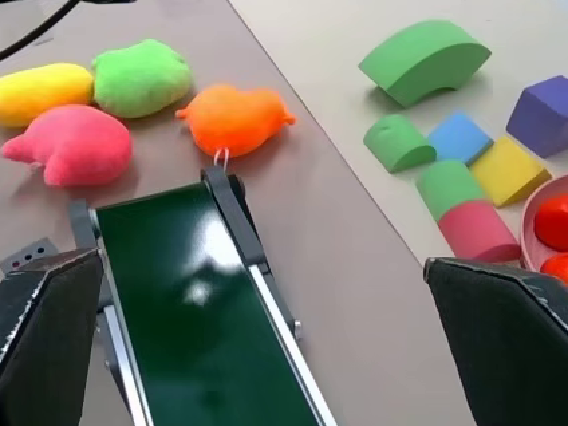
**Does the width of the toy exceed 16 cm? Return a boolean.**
False

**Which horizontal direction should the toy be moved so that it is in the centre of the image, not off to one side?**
Right.

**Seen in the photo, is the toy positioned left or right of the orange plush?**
Left.

